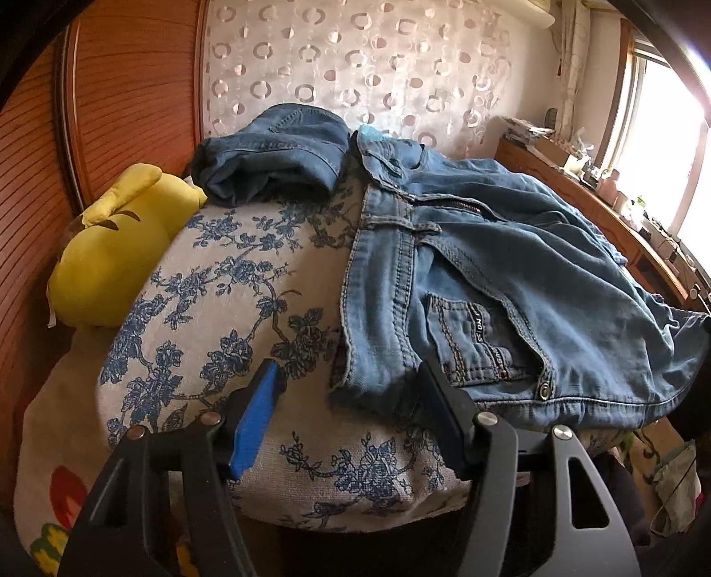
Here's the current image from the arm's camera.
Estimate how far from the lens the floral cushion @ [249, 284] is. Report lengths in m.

Approximately 0.16 m.

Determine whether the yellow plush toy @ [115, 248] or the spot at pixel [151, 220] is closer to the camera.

Should be the yellow plush toy @ [115, 248].

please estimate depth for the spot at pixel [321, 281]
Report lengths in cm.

17 cm or so.

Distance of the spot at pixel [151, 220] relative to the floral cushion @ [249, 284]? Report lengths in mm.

Looks like 351 mm.

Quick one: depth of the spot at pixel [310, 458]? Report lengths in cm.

I'd say 10 cm.

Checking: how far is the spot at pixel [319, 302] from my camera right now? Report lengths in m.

About 0.16 m.

